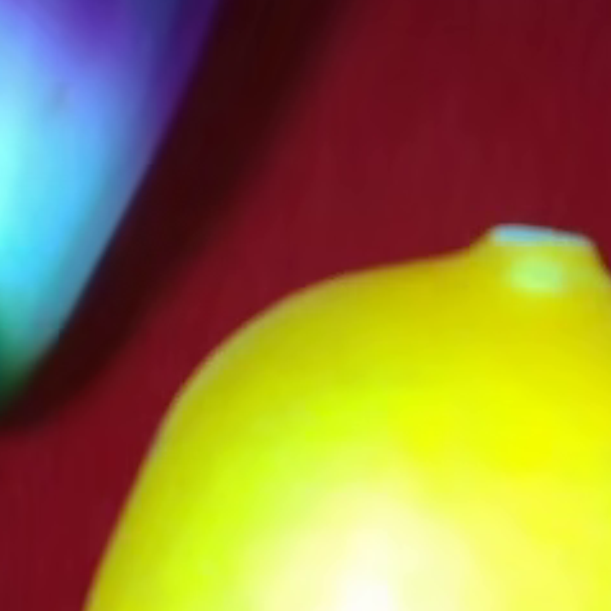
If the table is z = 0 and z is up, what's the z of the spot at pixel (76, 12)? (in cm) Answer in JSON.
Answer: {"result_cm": 3.7}
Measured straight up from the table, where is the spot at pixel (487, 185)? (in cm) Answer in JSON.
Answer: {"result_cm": 0.0}
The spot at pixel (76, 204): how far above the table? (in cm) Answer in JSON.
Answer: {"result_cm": 2.9}
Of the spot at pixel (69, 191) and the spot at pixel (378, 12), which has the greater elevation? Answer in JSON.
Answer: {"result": "spot at pixel (69, 191)"}
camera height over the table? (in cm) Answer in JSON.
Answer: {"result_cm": 28.0}
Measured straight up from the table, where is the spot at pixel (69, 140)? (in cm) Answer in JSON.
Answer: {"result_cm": 3.3}
